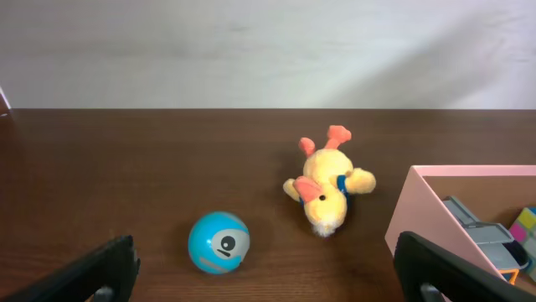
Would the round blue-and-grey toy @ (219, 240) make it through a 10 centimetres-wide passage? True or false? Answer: True
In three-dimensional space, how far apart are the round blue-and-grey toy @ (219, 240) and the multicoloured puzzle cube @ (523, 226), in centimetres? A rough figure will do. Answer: 31
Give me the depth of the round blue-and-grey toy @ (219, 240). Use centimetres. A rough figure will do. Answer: 24
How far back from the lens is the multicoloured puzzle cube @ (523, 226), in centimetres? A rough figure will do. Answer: 28
